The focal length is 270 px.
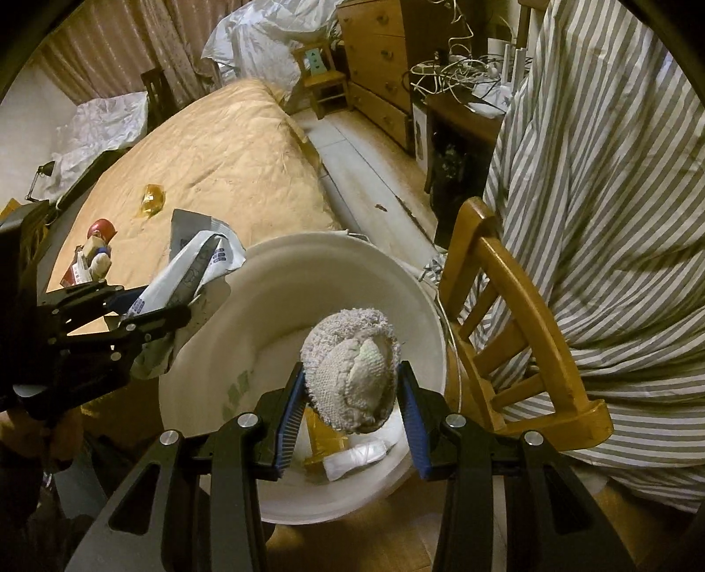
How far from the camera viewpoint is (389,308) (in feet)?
0.86

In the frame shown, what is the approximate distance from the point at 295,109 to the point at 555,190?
6.409ft

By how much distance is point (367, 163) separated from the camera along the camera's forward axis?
3.995ft

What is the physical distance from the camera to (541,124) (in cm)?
34.1

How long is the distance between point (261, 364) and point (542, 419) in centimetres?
33.8

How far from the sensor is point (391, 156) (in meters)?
1.22

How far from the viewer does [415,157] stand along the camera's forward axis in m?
1.17

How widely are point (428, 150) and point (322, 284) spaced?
33.04 inches

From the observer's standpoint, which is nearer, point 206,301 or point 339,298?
point 206,301

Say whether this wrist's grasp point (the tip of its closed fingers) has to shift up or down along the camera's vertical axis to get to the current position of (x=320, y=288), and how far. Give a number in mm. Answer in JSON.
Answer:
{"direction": "up", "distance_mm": 46}

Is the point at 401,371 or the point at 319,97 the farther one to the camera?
the point at 319,97

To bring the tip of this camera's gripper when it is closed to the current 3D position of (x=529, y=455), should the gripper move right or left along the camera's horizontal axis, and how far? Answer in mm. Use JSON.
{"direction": "right", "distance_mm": 50}

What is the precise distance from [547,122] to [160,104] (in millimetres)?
2705

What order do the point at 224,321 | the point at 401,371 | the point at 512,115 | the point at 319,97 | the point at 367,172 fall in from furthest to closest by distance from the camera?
the point at 319,97 > the point at 367,172 > the point at 512,115 > the point at 224,321 > the point at 401,371

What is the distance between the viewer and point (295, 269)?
0.27m

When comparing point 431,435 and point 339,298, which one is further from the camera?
point 339,298

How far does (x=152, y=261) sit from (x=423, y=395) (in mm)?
432

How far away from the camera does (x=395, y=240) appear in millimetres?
958

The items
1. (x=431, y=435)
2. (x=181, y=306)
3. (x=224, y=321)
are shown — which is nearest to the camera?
(x=431, y=435)

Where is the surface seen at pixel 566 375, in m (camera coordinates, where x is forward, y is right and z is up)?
(0.171, 0.181, -0.068)

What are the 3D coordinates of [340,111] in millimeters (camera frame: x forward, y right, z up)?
(1606, -98, 1334)

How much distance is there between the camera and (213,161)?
45.0 centimetres

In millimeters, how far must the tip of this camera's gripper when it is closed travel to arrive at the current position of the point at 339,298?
175

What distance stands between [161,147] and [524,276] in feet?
3.74

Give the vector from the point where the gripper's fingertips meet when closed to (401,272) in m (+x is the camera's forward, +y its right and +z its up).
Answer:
(0.099, 0.039, 0.057)

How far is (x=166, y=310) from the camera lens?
0.15 meters

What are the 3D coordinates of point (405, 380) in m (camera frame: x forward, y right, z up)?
(0.103, 0.020, -0.033)
